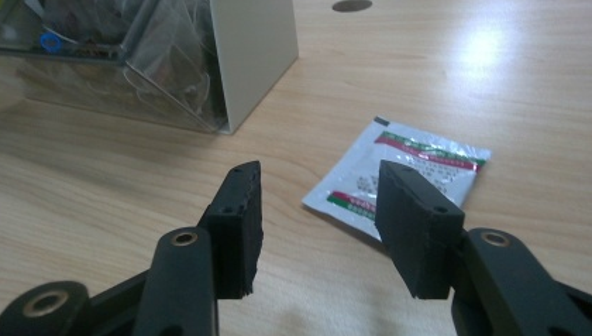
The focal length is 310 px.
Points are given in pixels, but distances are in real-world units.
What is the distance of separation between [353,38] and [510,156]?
19.6cm

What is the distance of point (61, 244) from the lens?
0.170m

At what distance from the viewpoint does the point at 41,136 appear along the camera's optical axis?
25.5 cm

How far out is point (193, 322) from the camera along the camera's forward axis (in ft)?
0.153

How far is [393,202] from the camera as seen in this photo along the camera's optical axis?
8.9 cm

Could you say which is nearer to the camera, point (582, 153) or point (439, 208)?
point (439, 208)

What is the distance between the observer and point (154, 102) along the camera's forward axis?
197 mm

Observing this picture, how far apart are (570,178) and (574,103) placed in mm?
70

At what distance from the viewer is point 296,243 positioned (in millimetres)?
153

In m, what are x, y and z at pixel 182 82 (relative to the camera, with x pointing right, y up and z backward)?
(-0.067, 0.051, -0.181)

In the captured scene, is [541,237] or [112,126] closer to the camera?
[541,237]

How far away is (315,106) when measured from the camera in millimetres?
232

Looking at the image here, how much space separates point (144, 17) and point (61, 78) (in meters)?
0.126

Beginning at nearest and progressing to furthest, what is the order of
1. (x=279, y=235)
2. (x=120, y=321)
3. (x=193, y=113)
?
(x=120, y=321) < (x=279, y=235) < (x=193, y=113)

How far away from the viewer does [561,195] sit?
152mm

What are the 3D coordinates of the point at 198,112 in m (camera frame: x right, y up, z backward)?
(-0.064, 0.037, -0.200)

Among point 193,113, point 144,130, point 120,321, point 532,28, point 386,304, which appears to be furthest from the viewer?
point 532,28

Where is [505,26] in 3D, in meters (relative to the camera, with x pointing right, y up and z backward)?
(0.195, 0.132, -0.284)

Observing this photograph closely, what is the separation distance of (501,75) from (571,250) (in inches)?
5.76

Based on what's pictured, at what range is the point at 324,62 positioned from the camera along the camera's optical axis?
281 millimetres

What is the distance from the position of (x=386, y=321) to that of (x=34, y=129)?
31.7 cm

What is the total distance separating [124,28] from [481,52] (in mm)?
277

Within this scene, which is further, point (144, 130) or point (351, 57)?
point (351, 57)
